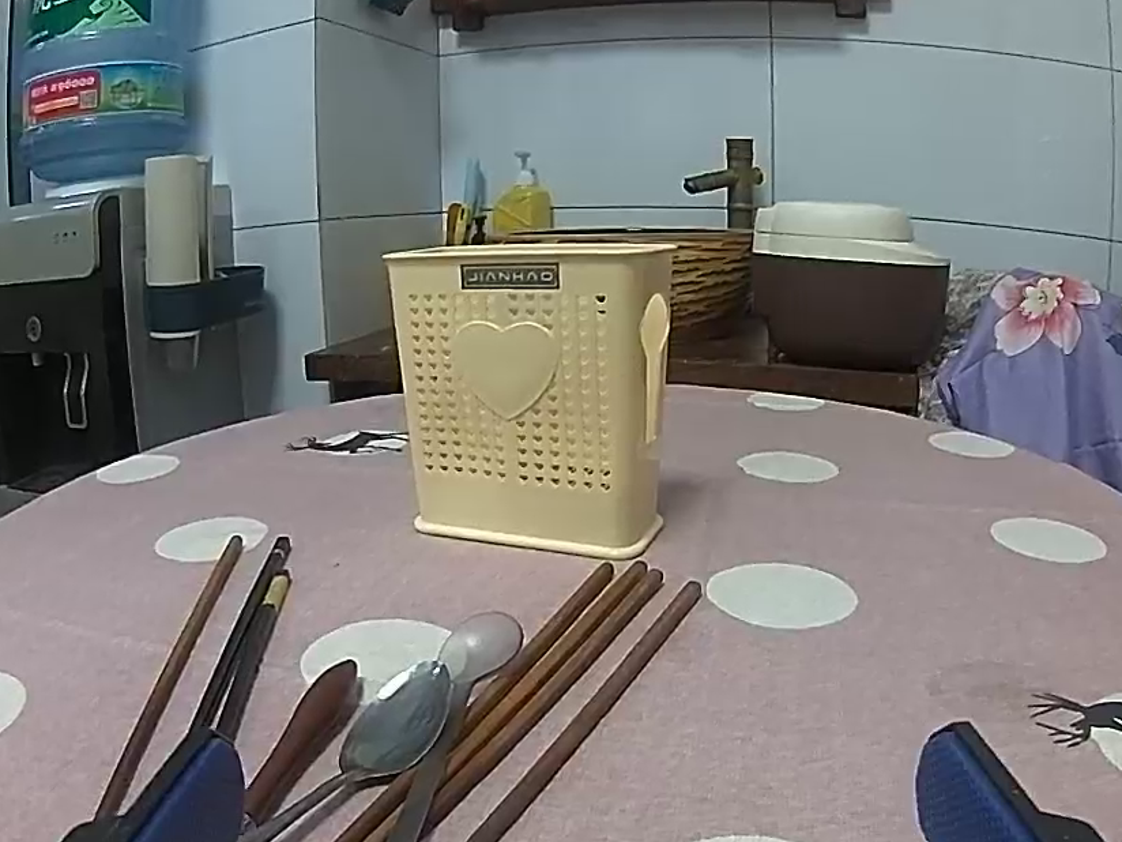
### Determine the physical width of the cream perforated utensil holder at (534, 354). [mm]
136 mm

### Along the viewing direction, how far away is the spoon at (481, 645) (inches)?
12.5 in

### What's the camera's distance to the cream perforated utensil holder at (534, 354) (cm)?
40.8 cm

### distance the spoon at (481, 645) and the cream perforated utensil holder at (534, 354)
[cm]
15.6 cm

